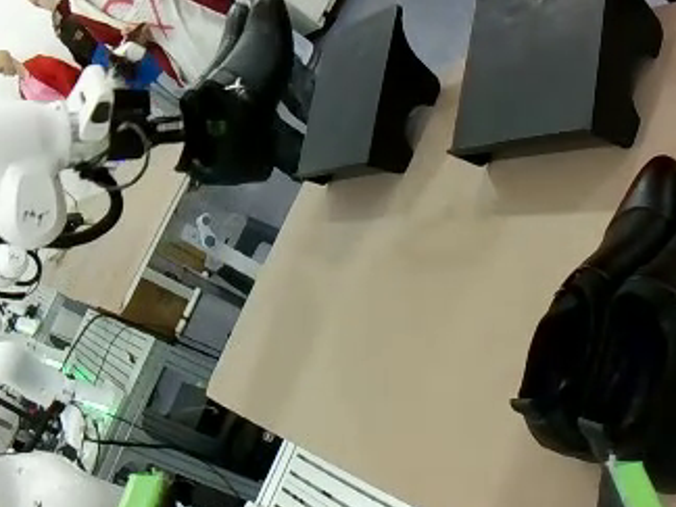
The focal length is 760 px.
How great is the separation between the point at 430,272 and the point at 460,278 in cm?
6.1

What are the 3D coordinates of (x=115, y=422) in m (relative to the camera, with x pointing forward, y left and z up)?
(1.920, 0.593, -0.445)

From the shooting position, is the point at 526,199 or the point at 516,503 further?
the point at 526,199

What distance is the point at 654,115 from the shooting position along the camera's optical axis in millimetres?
692

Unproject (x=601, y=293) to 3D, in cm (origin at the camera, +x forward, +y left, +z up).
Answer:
(52.9, -19.2, -2.8)

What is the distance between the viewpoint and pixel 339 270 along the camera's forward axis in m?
1.051

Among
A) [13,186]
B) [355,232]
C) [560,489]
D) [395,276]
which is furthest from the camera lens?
[355,232]

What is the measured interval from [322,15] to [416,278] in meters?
4.256

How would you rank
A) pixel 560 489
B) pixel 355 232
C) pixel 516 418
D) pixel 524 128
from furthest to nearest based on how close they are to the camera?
pixel 355 232 → pixel 524 128 → pixel 516 418 → pixel 560 489

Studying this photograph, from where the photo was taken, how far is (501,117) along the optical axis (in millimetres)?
779

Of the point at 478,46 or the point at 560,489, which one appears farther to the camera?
the point at 478,46

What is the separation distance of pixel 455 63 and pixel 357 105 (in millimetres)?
2189

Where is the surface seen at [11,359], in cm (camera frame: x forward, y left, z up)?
(181.3, 84.2, -26.8)

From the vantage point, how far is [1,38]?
4506 mm

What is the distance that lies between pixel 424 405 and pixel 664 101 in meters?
0.393

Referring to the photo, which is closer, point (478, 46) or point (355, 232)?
point (478, 46)

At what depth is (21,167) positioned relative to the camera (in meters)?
0.824

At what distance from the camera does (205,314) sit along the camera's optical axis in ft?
11.566

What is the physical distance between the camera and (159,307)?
372.8 centimetres

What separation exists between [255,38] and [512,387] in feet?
1.943

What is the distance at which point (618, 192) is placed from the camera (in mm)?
685

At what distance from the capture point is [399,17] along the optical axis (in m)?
1.038

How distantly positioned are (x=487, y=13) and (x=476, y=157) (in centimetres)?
17.1
